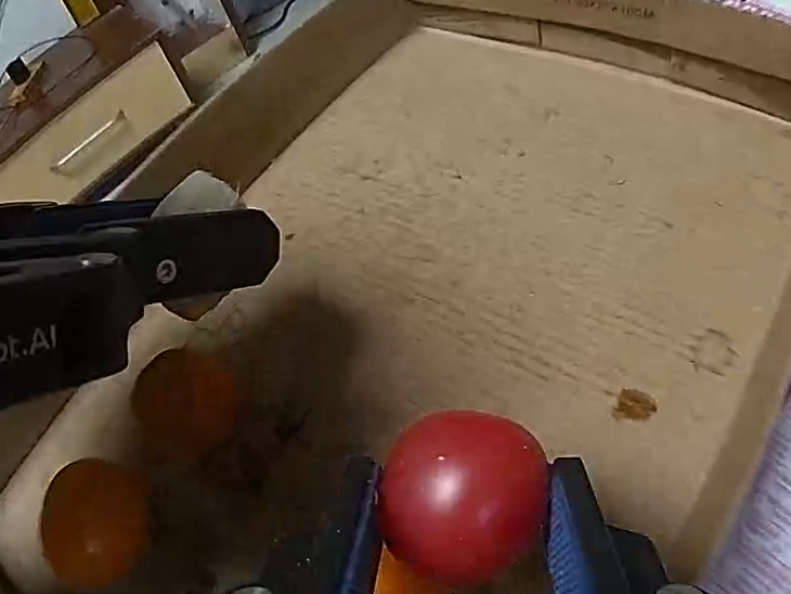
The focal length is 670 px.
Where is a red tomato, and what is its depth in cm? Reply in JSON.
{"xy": [462, 480], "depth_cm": 10.6}
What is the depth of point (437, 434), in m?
0.113
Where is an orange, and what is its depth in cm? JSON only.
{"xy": [94, 525], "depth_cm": 14.7}
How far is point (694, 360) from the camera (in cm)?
17.7
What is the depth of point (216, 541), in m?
0.167
